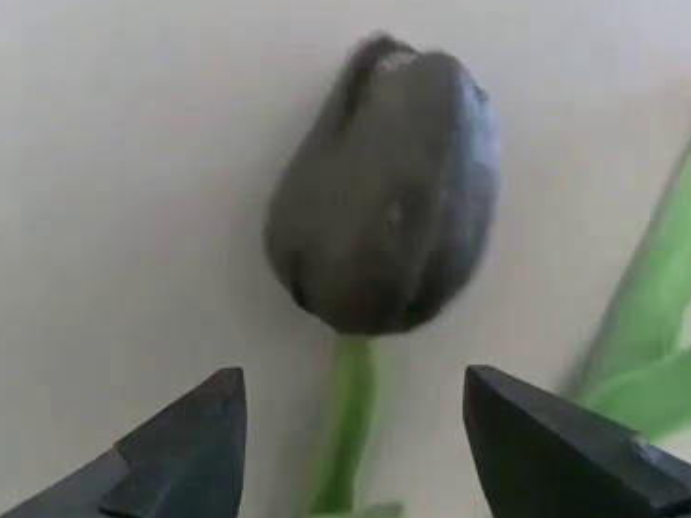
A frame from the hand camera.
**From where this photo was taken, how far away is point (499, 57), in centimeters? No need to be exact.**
12

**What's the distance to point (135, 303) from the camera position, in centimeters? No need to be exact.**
10

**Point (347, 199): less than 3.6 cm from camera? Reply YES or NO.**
NO

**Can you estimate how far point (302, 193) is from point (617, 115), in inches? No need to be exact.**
3

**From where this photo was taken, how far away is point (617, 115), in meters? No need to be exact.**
0.14

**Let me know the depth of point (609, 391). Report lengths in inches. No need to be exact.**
6

